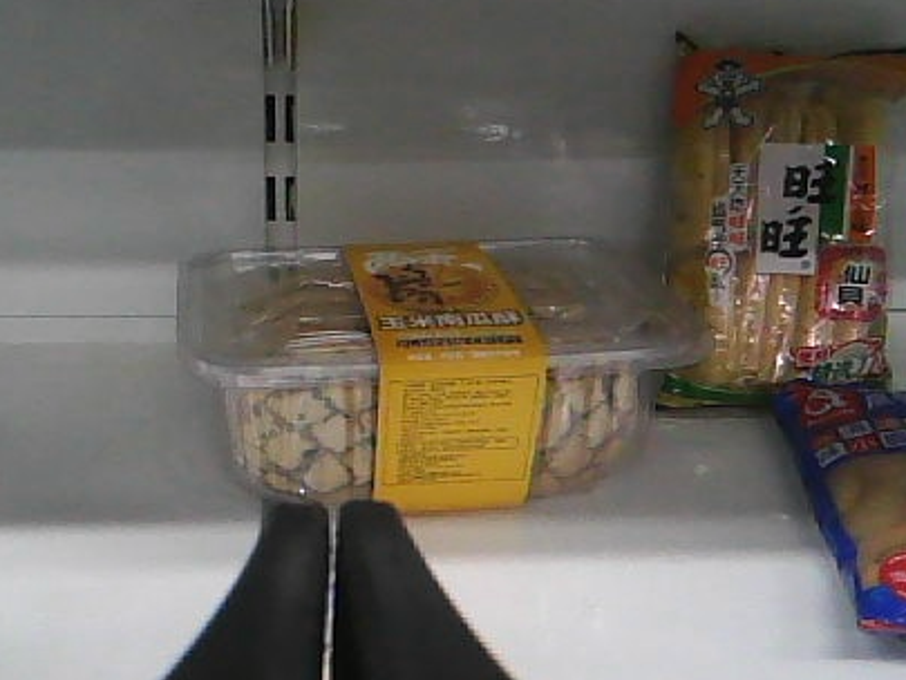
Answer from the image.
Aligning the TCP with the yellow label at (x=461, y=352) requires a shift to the right.
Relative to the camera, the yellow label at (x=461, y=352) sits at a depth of 472 millimeters.
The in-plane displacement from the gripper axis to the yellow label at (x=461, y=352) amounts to 58 millimeters right and 117 millimeters down.
